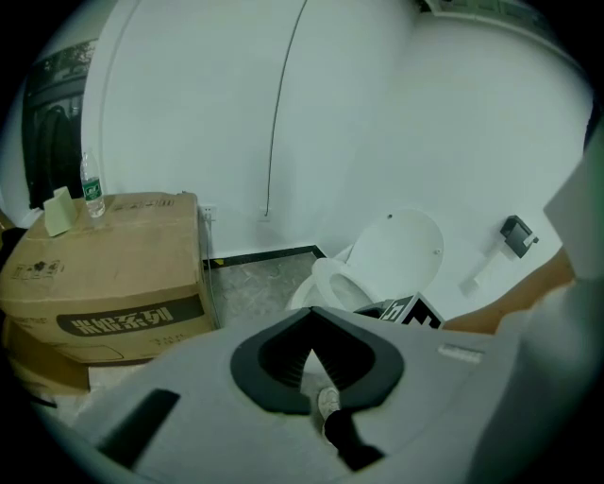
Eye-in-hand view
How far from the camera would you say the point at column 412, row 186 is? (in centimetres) ~65.9 centimetres
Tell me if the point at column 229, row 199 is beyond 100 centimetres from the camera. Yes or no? no
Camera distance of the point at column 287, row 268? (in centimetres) ~107.3 centimetres
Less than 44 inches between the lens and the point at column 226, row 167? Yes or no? yes
